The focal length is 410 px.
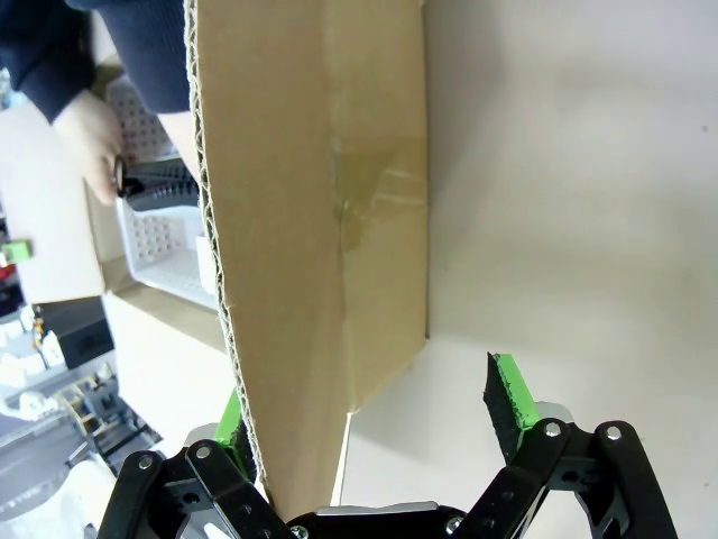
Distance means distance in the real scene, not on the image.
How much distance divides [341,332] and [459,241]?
119mm

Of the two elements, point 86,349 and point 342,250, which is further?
point 86,349

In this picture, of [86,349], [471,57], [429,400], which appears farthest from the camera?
[86,349]

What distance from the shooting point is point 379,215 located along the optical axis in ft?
0.714

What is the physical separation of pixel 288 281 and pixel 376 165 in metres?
0.094

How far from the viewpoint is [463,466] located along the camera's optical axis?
0.327m

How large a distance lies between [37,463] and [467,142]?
13.998 ft

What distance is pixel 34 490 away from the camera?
7.881 ft

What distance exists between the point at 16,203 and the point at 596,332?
569 millimetres

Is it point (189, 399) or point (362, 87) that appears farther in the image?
point (189, 399)

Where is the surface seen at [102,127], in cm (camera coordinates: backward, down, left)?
(-32.5, -14.2, 24.7)

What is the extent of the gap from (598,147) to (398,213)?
0.125 metres

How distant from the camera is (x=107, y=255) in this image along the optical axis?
0.408 m

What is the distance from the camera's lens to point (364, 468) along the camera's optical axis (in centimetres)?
40.8

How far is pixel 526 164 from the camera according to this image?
0.228 metres

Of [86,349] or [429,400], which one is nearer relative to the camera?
[429,400]

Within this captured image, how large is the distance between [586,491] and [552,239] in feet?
0.571

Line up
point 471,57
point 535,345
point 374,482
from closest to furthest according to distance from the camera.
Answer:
point 471,57 → point 535,345 → point 374,482

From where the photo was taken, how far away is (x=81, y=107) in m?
0.305

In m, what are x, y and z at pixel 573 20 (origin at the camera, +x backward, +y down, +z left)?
(-0.180, -0.146, -0.124)

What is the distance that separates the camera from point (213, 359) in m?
0.305

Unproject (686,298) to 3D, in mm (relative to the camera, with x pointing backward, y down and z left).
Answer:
(-188, 14, -195)

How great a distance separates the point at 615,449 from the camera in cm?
8.1
